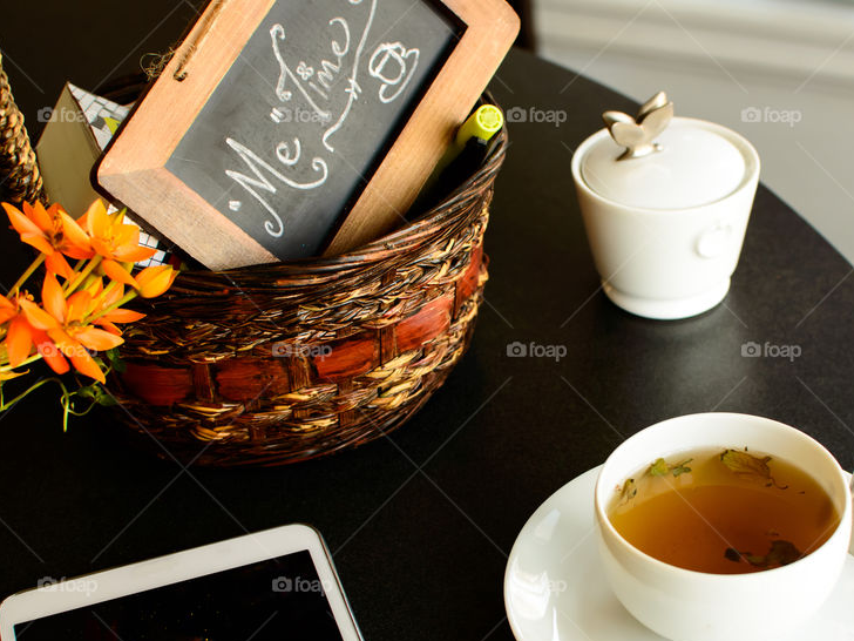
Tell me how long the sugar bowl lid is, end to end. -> approximately 73 mm
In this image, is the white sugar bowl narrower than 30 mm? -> no
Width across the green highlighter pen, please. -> approximately 15 mm
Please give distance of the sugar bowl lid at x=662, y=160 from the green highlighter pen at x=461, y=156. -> approximately 103 mm
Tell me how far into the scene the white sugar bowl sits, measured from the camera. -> approximately 715 mm
